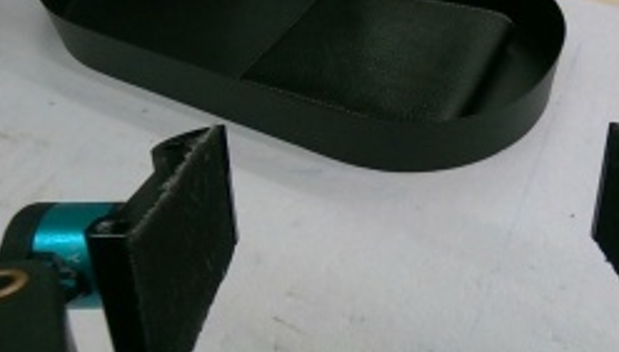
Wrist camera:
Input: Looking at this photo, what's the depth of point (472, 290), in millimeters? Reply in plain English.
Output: In camera coordinates, point (472, 290) has a depth of 194 millimeters.
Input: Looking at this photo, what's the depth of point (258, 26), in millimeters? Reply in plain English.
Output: In camera coordinates, point (258, 26) has a depth of 324 millimeters.
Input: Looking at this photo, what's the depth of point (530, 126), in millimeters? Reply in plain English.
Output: In camera coordinates, point (530, 126) has a depth of 242 millimeters.
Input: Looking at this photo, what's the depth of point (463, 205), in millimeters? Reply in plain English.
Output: In camera coordinates, point (463, 205) has a depth of 222 millimeters.
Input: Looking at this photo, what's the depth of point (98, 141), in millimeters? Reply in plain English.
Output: In camera coordinates, point (98, 141) has a depth of 269 millimeters.
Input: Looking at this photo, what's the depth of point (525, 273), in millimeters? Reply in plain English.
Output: In camera coordinates, point (525, 273) has a depth of 197 millimeters.
